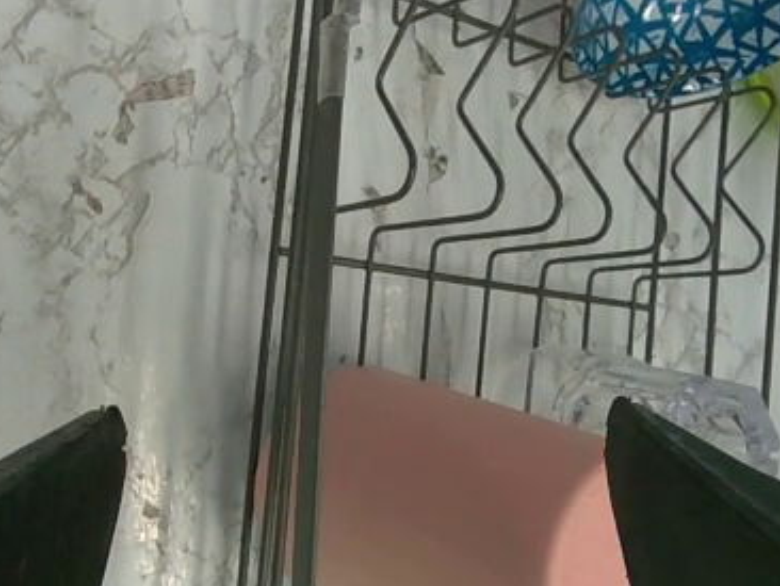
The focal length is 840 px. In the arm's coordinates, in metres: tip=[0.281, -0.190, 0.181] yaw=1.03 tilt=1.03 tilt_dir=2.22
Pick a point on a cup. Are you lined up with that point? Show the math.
Cup: at (457, 523)
Where the gripper would land if lowered straight down: (113, 394)
Gap right in the picture ~ 0.061 m
Gap up in the picture ~ -0.032 m
Picture right, in the arm's axes = (cos(yaw), sin(yaw)) = (cos(1.03), sin(1.03)) = (0.515, 0.857)
Picture up, in the arm's axes = (-sin(yaw), cos(yaw)) = (-0.857, 0.515)
Move = gap right * picture right + gap up * picture up = 0.061 * (0.515, 0.857) + (-0.032) * (-0.857, 0.515) = (0.059, 0.036) m
Goal = tip + move = (0.281, -0.190) + (0.059, 0.036) = (0.340, -0.154) m
Distance to move = sqrt(0.059**2 + 0.036**2) = 0.069 m
Lined up (within 0.02 m)? 0.069 >= 0.02, so no
